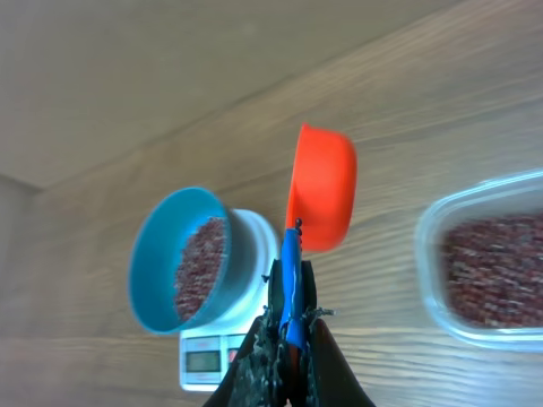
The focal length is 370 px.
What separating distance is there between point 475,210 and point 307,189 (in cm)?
19.7

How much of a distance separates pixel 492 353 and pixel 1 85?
2.562 ft

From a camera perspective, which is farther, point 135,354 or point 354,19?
point 135,354

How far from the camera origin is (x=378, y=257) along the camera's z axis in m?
0.384

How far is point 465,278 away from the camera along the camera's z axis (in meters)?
0.293

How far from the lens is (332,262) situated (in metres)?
0.416

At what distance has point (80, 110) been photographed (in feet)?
2.239

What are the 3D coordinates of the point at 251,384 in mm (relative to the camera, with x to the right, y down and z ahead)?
(-3, 30, 61)

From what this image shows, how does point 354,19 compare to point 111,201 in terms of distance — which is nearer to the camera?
point 354,19

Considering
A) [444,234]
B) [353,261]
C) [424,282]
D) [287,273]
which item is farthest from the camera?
[353,261]

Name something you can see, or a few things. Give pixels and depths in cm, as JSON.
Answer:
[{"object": "scoop", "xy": [321, 185], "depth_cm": 16.1}, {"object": "tub", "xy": [541, 260], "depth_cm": 27.0}]

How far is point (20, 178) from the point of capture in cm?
96.8

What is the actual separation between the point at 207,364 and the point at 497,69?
474mm

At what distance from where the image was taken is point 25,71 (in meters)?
0.596

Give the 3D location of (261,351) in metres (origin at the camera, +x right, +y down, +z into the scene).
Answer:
(-0.002, 0.029, 0.073)

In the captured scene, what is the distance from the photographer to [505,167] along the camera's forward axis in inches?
13.16

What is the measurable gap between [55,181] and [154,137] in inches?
15.60

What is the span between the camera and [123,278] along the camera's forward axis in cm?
65.7
